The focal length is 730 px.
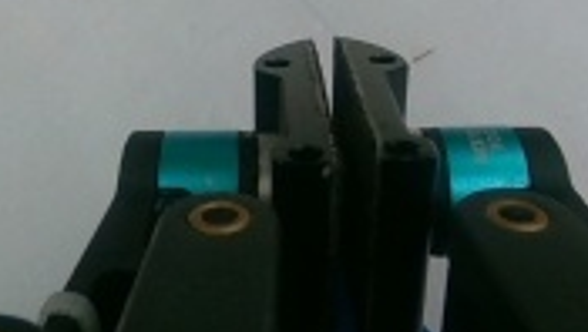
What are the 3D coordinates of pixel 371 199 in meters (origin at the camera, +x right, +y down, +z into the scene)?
(0.009, 0.004, 0.085)

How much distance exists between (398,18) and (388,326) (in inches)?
3.87

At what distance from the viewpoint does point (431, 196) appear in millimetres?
84

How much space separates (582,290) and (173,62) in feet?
0.404

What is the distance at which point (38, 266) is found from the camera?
0.150 m

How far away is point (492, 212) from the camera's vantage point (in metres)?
0.075

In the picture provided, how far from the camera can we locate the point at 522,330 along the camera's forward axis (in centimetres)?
6.3

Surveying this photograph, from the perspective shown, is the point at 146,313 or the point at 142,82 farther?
the point at 142,82

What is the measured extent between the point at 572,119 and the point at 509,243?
9.8cm

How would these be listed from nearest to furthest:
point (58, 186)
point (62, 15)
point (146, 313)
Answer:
point (146, 313) < point (58, 186) < point (62, 15)

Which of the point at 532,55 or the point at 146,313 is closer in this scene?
the point at 146,313

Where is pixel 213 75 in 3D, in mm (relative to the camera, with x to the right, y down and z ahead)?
(-19, -21, 168)

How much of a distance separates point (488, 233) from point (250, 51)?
108 mm

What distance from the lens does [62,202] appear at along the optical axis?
156 millimetres

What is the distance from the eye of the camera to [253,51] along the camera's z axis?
0.560 ft

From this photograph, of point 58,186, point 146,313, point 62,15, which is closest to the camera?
point 146,313

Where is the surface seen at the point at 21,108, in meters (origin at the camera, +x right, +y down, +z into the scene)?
(-0.064, -0.013, 0.167)

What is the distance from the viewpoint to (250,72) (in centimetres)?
16.8

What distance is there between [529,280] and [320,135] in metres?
0.032

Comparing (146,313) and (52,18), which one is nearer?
(146,313)

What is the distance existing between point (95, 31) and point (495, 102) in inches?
3.76

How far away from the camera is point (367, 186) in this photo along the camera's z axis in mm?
86

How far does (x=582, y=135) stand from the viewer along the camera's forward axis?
0.517 feet
